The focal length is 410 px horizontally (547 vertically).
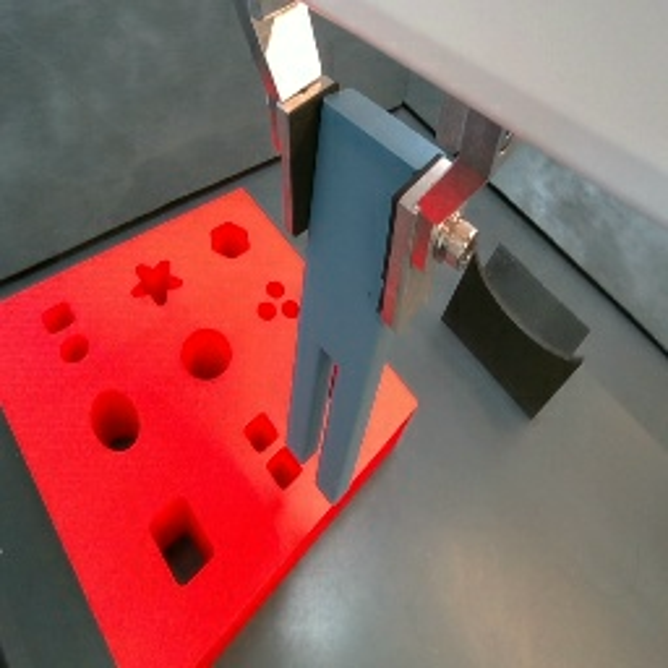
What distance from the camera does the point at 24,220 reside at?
345mm

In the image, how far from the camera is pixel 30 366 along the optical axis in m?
0.26

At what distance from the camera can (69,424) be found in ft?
0.83

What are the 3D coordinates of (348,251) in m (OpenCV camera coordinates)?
(0.008, -0.022, 0.143)

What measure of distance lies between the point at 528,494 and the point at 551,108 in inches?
14.10

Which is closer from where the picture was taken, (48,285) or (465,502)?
(48,285)

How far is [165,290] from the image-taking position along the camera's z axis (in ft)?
1.14

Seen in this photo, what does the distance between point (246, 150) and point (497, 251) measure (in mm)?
305

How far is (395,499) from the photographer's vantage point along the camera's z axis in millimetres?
332

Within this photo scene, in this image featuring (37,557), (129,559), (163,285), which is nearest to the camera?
(129,559)

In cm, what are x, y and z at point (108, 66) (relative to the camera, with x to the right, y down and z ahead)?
(-20.3, -18.9, 37.7)

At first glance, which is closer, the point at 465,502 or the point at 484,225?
the point at 465,502

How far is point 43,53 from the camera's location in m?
0.35

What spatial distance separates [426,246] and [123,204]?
1.227 ft

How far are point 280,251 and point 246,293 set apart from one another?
5.0cm

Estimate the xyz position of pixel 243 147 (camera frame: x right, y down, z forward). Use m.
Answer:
(-0.096, -0.165, 0.474)

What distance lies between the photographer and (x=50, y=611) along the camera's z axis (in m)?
0.25

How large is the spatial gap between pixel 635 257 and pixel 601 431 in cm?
21.0

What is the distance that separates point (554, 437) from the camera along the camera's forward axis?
400mm

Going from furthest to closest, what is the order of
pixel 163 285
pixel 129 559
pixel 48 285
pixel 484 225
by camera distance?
pixel 484 225 → pixel 163 285 → pixel 48 285 → pixel 129 559

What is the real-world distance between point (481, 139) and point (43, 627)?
11.86 inches

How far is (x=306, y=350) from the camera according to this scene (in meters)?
0.18
